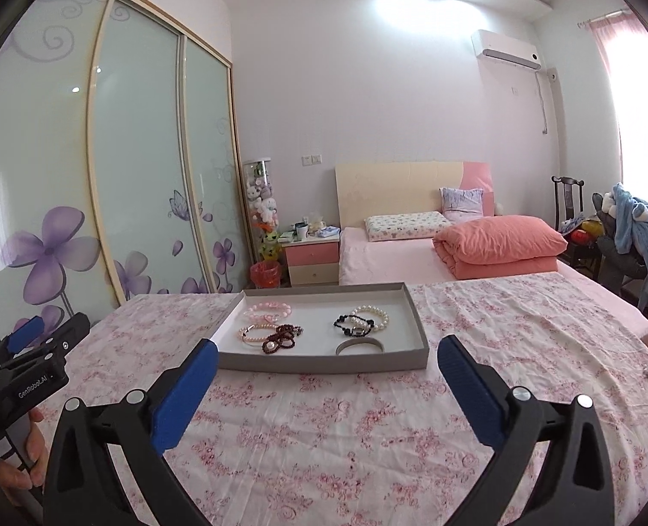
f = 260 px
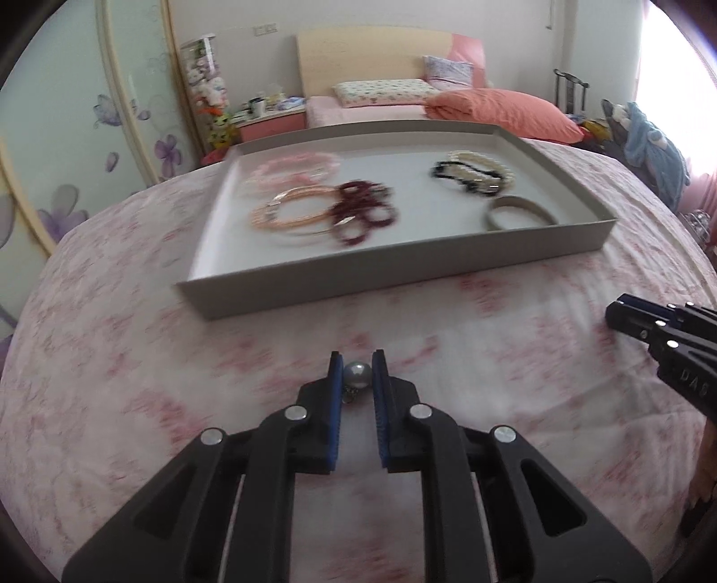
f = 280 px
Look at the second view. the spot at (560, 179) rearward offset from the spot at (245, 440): 0.139 metres
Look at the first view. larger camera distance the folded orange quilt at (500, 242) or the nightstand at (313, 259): The nightstand
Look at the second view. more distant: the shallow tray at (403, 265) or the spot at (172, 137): The spot at (172, 137)
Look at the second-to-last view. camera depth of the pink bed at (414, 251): 1.606 metres
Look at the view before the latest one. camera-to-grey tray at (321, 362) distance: 0.314 metres
